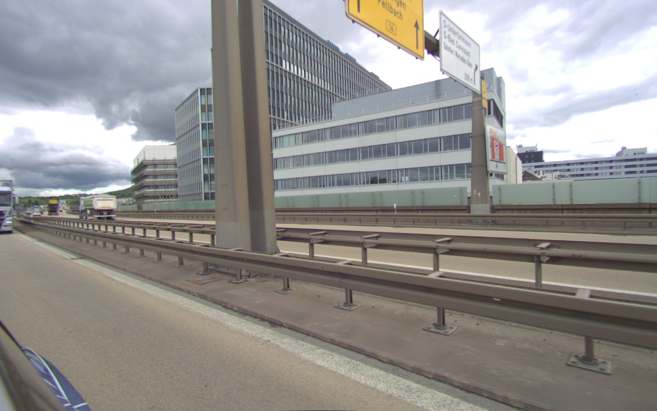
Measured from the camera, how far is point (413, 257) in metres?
7.75

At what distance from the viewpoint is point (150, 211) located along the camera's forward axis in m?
53.6

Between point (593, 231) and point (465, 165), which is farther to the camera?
point (465, 165)

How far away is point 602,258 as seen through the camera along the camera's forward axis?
4.08 metres

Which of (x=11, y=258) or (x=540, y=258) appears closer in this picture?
(x=540, y=258)

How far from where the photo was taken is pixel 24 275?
309 inches

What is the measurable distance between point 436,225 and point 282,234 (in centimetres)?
1295

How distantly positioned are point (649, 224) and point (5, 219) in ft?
126

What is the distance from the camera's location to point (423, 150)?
176 ft

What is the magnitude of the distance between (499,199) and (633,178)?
5129 mm

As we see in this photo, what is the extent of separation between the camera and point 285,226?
8050mm

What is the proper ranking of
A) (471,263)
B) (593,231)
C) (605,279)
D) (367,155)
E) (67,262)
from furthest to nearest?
1. (367,155)
2. (593,231)
3. (67,262)
4. (471,263)
5. (605,279)

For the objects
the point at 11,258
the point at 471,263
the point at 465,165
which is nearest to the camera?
the point at 471,263

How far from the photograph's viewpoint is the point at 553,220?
16.1m

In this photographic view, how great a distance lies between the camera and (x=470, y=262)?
7.00m

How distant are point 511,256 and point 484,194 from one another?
47.6 ft

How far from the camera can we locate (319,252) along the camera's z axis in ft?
28.8

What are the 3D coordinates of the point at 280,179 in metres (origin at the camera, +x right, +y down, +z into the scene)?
(-7.49, -4.13, 59.94)

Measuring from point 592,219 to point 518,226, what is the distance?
277 cm

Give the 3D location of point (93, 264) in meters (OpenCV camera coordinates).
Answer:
(-6.35, 1.61, 9.44)

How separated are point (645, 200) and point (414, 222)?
9.95m

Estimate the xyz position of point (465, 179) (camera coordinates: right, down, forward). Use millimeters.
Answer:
(17928, -3063, 43089)

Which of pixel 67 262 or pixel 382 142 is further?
pixel 382 142
